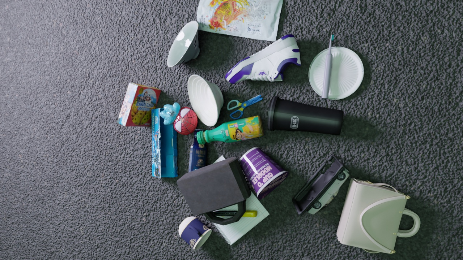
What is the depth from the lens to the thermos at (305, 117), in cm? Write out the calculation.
Edge pixels: (268, 113), (343, 118)
Actual size across the view ≈ 22.2 cm
Size in the image = √((343 - 268)² + (118 - 113)²) = 75 px
Focal length ≈ 330 px
Distance = focal length × actual size / size in the image = 330 × 22.2 / 75 = 97.7 cm
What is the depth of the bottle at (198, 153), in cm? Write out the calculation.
Edge pixels: (200, 129), (196, 169)
Actual size across the view ≈ 13.6 cm
Size in the image = √((200 - 196)² + (169 - 129)²) = 40 px
Distance = focal length × actual size / size in the image = 330 × 13.6 / 40 = 112.2 cm
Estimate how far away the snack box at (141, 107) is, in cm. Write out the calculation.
Edge pixels: (145, 85), (132, 126)
Actual size across the view ≈ 14.8 cm
Size in the image = √((145 - 132)² + (126 - 85)²) = 43 px
Distance = focal length × actual size / size in the image = 330 × 14.8 / 43 = 113.6 cm
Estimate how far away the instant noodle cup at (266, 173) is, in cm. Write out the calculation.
Edge pixels: (245, 152), (275, 188)
Actual size across the view ≈ 14.5 cm
Size in the image = √((275 - 245)² + (188 - 152)²) = 47 px
Distance = focal length × actual size / size in the image = 330 × 14.5 / 47 = 101.8 cm
